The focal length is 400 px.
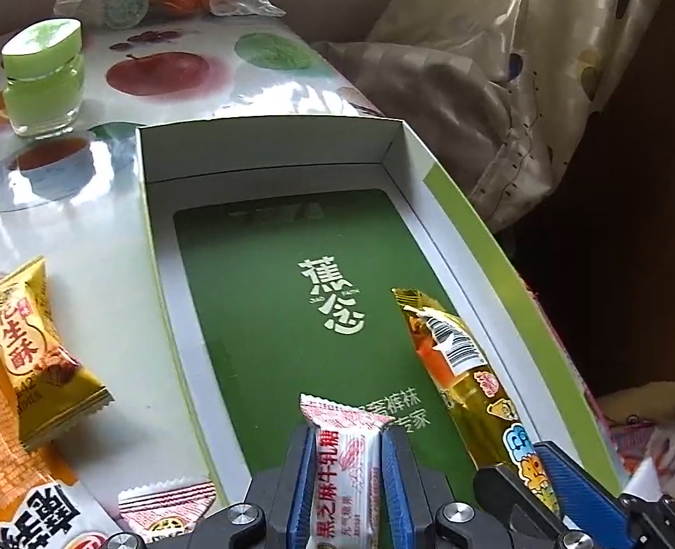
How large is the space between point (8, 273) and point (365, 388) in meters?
0.169

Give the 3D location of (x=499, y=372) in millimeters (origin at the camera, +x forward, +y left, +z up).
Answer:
(178, -80, -46)

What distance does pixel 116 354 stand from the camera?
0.132 meters

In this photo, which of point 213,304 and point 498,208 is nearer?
point 213,304

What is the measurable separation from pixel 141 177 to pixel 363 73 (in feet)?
1.538

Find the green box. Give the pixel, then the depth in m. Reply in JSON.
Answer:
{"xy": [278, 317], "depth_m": 0.159}

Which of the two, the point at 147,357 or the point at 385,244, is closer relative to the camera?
the point at 147,357

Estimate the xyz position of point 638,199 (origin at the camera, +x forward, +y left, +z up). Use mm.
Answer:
(628, -605, 181)

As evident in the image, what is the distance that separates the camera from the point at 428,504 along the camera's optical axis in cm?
7.5

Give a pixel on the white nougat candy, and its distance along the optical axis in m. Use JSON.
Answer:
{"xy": [344, 500], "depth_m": 0.106}

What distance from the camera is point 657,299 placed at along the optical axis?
0.624 metres

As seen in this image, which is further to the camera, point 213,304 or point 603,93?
point 603,93

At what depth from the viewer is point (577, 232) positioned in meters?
0.760

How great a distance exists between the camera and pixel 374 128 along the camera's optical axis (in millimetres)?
215

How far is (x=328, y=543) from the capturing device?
0.322 feet

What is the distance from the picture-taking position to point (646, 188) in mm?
605

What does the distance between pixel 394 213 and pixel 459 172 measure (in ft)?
1.181

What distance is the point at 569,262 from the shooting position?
78.2 cm

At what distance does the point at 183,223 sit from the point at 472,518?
0.162 meters
